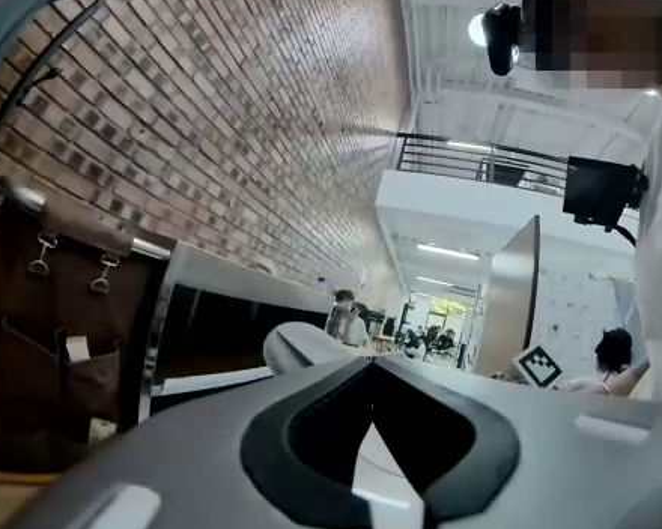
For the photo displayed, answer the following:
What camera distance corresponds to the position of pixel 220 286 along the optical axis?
505 millimetres

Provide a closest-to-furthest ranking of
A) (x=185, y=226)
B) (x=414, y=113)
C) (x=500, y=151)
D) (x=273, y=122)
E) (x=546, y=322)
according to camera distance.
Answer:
(x=185, y=226) < (x=273, y=122) < (x=546, y=322) < (x=500, y=151) < (x=414, y=113)

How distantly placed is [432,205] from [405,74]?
101.57 inches

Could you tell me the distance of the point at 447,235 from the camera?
3278 mm

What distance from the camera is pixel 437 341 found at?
4991mm

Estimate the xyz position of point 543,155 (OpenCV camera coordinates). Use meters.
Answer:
(3.217, -1.649, 2.326)

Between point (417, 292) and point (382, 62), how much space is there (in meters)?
4.67

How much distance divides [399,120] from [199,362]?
413.3 cm

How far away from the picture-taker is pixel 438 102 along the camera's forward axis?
12.406 ft

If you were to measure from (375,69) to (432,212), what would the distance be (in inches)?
74.45

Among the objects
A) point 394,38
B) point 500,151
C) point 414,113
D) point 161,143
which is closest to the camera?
point 161,143

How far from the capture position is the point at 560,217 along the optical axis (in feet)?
6.59

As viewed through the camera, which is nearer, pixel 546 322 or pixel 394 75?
pixel 546 322

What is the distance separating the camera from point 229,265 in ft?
1.68

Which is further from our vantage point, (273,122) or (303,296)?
(273,122)

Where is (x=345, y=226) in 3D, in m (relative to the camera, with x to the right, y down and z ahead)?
(0.145, -0.399, 2.329)

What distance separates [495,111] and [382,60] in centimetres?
314.5

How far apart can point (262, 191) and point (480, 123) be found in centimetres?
519.5

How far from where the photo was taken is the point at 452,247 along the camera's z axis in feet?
12.26

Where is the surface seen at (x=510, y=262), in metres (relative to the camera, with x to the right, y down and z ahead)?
(1.255, 0.004, 1.301)

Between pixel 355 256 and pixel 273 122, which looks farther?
pixel 355 256

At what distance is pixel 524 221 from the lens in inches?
87.24

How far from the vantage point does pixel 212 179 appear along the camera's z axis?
89.3 centimetres
